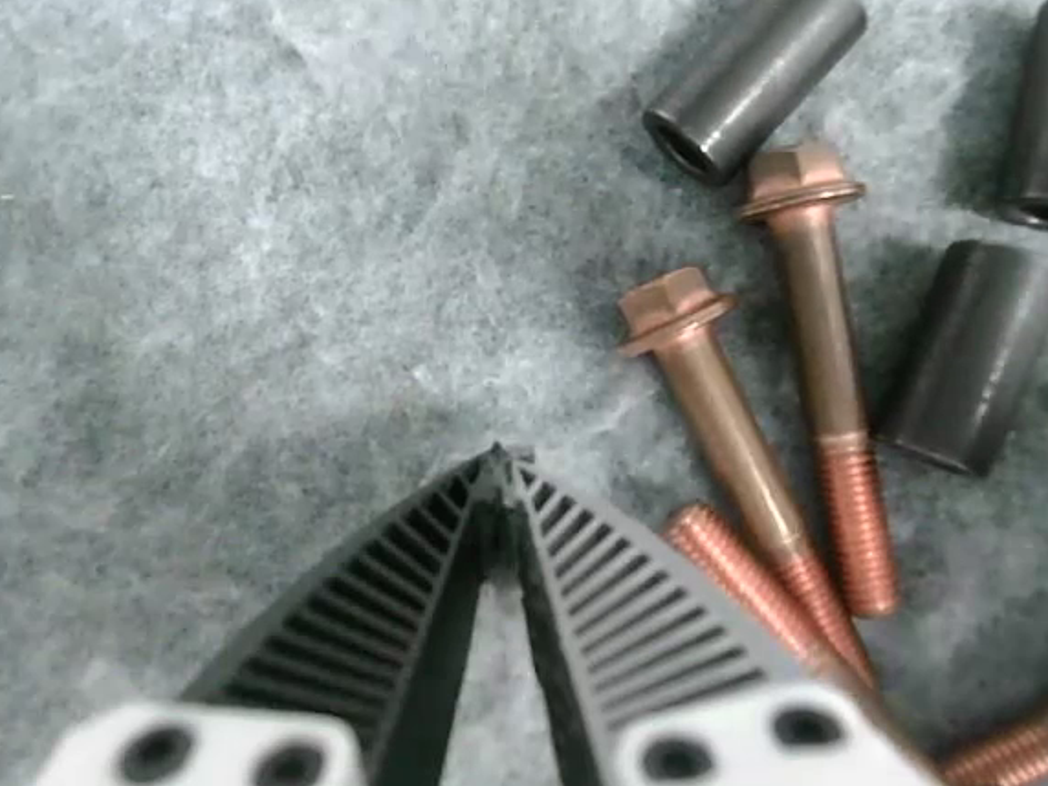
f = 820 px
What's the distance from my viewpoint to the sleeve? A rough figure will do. Roughly 121 millimeters.
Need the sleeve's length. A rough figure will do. I'd guess 33 millimeters.
